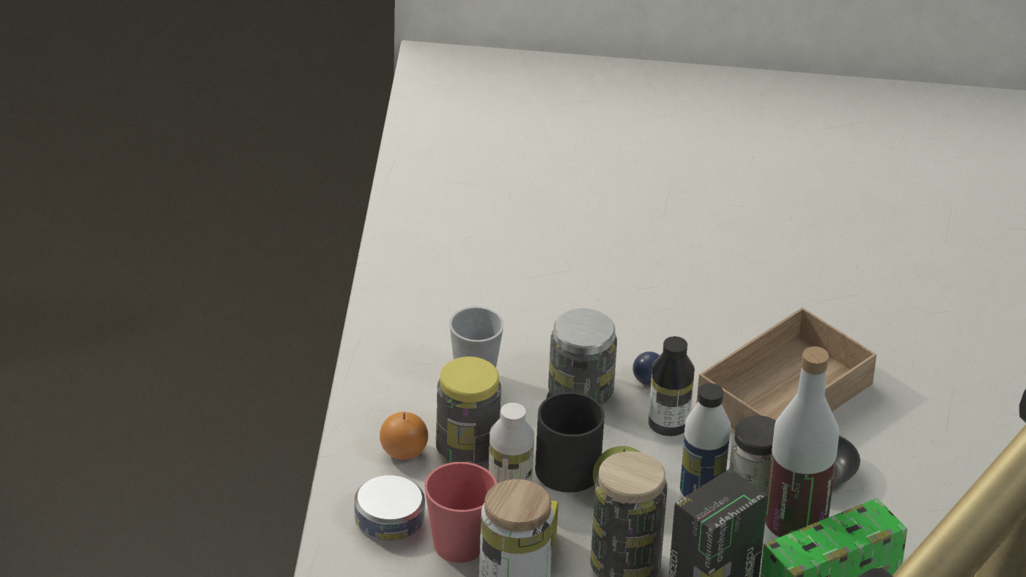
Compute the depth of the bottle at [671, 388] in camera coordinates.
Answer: 4.31m
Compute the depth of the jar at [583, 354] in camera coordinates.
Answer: 4.34m
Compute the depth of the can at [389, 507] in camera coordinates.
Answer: 4.20m
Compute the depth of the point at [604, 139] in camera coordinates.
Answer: 4.83m
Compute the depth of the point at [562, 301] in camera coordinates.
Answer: 4.56m
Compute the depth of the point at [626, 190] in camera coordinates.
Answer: 4.75m
